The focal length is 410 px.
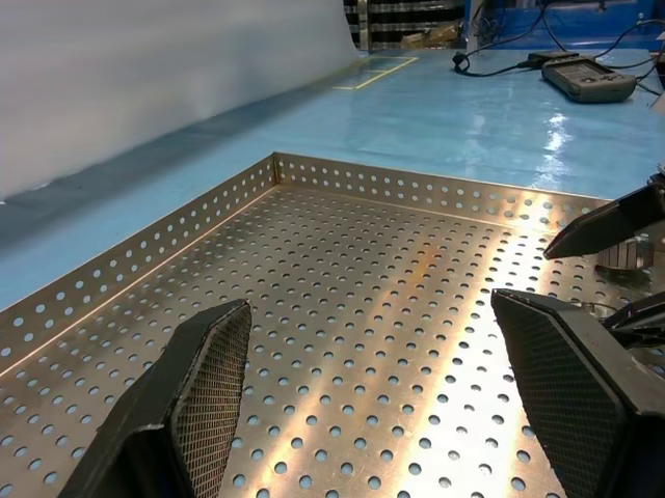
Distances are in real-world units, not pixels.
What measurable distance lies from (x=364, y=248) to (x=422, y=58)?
93.3 cm

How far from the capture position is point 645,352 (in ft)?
0.780

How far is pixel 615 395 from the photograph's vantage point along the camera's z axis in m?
0.062

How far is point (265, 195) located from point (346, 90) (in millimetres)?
501

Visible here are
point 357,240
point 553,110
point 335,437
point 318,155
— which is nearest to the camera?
point 335,437

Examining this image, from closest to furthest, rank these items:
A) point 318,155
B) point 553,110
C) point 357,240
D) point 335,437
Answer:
point 335,437
point 357,240
point 318,155
point 553,110

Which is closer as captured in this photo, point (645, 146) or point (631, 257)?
point (631, 257)

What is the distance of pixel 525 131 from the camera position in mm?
583

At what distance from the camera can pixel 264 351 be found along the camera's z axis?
0.259 metres

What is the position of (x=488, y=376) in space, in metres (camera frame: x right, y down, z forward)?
(0.092, 0.073, 0.238)

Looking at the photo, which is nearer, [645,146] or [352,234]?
[352,234]

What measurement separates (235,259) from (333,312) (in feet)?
0.356

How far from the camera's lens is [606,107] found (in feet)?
2.156

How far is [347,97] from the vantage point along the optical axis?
809mm

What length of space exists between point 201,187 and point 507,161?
375 mm

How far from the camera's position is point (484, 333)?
0.265m

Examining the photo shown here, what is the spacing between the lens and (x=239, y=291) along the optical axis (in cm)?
30.9

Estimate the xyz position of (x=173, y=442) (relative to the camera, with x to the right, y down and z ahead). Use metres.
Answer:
(-0.024, 0.029, 0.061)

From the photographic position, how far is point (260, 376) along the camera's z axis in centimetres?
24.3

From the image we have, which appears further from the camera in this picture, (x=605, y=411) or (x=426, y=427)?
(x=426, y=427)

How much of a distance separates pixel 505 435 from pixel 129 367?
0.723 feet

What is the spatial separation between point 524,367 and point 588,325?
0.019 metres

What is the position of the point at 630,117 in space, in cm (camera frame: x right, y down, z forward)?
(45.0, -20.3, 60.6)
